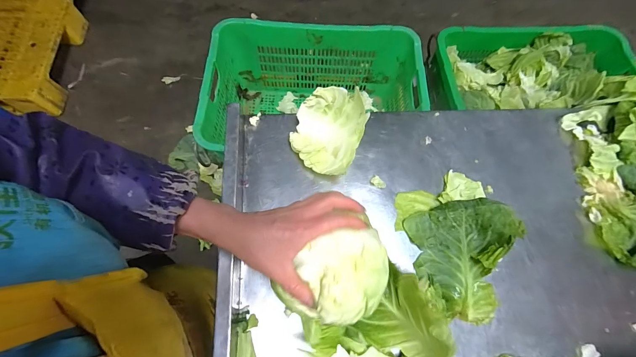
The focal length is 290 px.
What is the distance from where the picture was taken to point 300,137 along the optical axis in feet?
1.562

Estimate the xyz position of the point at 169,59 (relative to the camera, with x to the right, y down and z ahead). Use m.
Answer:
(-0.724, -0.579, 1.398)

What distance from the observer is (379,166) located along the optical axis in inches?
19.26

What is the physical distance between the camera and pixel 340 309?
0.299 meters

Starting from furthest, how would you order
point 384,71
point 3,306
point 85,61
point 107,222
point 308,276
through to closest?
point 85,61 > point 384,71 > point 308,276 > point 107,222 > point 3,306

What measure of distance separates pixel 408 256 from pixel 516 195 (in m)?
0.224

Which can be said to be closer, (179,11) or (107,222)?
(107,222)

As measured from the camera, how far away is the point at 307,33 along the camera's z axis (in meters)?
0.836

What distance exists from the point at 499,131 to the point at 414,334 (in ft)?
1.236

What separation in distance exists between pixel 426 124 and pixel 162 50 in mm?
1437

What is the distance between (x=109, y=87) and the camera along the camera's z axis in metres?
1.386

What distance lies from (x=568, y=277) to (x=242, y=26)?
0.916 meters

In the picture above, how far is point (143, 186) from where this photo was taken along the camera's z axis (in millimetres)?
263

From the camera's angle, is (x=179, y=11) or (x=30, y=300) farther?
(x=179, y=11)

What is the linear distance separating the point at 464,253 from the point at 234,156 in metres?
0.381

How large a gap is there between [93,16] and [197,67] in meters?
0.625

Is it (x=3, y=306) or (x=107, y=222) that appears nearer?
(x=3, y=306)

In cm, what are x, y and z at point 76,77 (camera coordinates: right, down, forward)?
(-115.7, -48.7, 137.7)

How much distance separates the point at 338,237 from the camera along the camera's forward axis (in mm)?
318

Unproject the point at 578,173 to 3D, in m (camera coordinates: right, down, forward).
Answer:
(0.461, -0.009, 0.509)

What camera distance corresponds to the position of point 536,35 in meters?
0.885

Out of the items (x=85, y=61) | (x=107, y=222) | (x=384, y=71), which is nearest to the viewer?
(x=107, y=222)

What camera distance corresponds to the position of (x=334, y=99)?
0.483 m
